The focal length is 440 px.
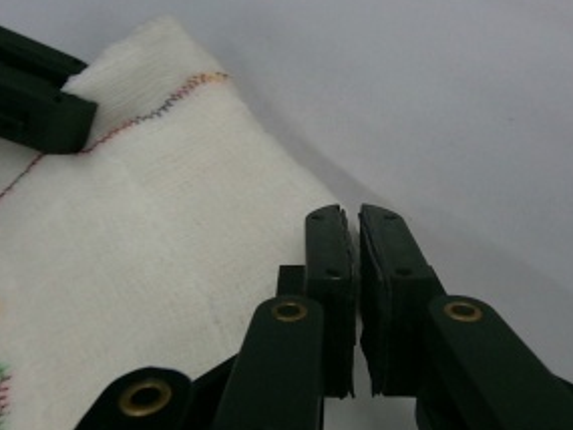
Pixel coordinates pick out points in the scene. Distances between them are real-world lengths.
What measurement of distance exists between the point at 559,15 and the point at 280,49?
11.3 cm

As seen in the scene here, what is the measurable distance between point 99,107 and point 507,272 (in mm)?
144

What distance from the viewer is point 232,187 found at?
0.416 feet

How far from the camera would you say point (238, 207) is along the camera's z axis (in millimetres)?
121

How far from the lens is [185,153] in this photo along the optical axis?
142 mm

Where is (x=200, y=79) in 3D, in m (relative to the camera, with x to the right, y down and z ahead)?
(-0.030, -0.048, 0.157)

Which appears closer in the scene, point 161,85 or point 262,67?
point 161,85

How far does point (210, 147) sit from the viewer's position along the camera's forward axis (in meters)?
0.140

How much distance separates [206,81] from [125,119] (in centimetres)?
3.2

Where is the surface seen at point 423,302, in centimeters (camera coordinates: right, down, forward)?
(2.3, 1.5, 7.3)

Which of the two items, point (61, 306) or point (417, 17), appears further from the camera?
point (417, 17)

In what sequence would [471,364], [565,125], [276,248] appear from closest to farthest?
[471,364], [276,248], [565,125]

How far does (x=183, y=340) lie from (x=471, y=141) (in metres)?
0.111

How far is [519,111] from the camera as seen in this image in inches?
5.74

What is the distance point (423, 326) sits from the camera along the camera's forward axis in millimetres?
69

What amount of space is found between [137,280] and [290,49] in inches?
4.77

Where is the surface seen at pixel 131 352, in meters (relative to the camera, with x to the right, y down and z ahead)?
(-0.035, 0.031, 0.101)

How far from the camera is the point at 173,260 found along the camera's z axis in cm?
11.7

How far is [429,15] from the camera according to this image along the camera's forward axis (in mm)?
179

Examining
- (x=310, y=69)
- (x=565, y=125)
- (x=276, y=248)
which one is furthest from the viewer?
(x=310, y=69)

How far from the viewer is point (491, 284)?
0.394 feet

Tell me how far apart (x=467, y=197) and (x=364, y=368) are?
66mm
